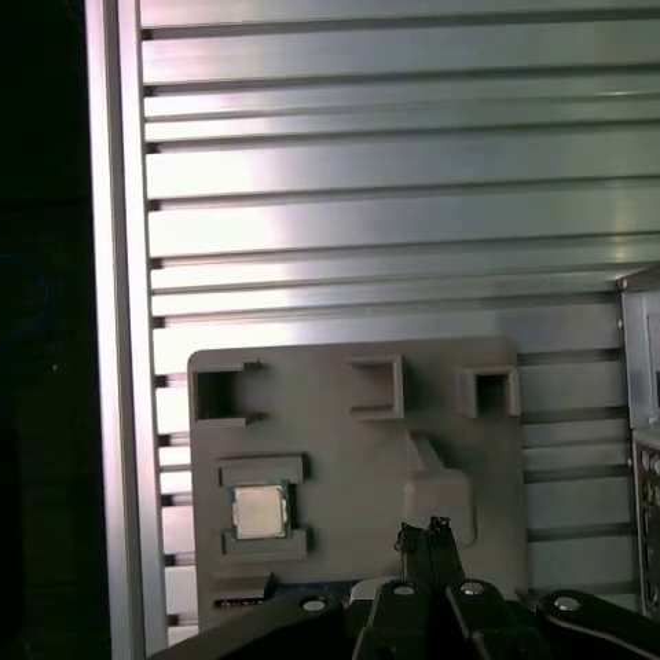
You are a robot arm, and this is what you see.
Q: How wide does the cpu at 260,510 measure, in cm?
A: 3.5
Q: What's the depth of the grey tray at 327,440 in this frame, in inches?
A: 14.2
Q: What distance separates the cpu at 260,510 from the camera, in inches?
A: 13.5
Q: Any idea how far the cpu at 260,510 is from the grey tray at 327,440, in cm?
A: 6.1
